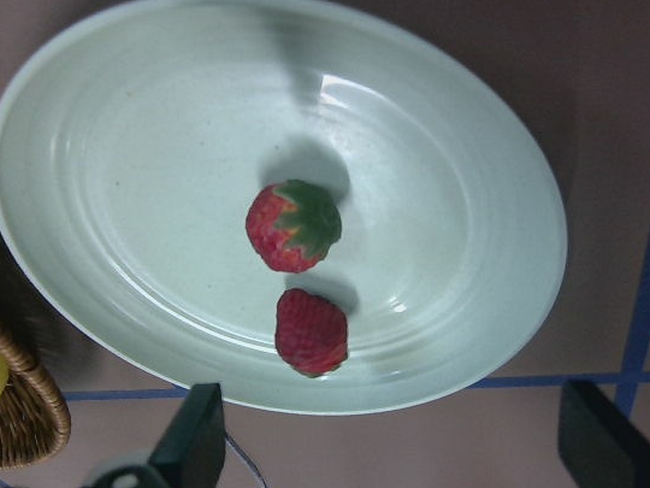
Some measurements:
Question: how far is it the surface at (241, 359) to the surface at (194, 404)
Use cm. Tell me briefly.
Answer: Close to 14.3 centimetres.

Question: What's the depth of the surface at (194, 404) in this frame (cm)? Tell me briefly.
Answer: Estimated at 12.7 centimetres.

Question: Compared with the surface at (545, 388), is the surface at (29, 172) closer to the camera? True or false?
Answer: True

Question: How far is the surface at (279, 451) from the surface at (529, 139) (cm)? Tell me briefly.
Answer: Around 28.8 centimetres.

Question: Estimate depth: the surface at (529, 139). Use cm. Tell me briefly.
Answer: Somewhere near 14.9 centimetres.

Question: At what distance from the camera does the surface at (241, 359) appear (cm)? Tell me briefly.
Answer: Roughly 26.9 centimetres.

